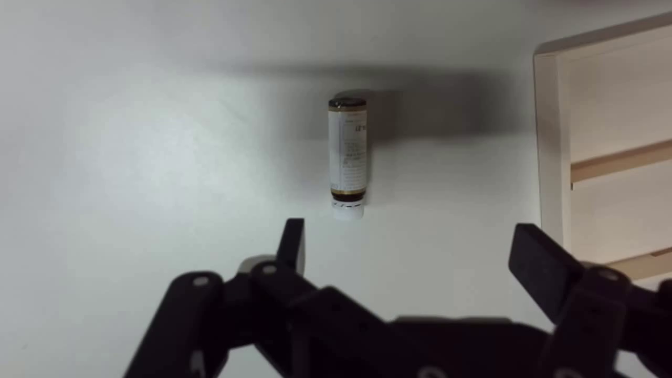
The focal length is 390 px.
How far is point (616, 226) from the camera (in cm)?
29.5
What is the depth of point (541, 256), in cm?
13.7
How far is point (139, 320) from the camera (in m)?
0.28
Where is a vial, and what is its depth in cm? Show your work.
Location: (347, 153)
Edges: (329, 156), (368, 155)
Apparent size = sqrt((368 - 329)**2 + (156 - 155)**2) = 39 px
Physical size ~ 2.5 cm
Depth = focal length * physical size / apparent size = 390 * 2.5 / 39 = 25.0 cm
